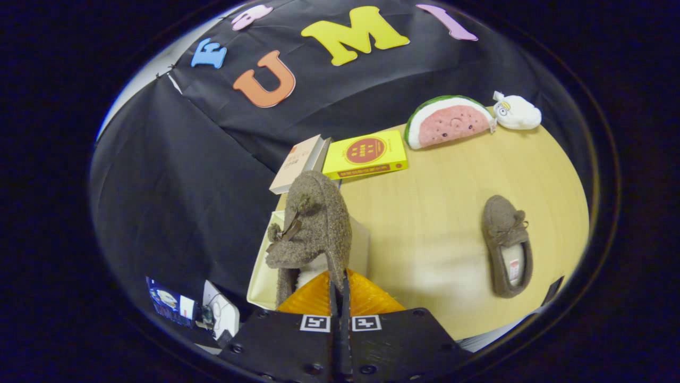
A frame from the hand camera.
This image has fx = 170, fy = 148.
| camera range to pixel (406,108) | 65 cm. |
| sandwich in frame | False. |
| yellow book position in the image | (366,153) |
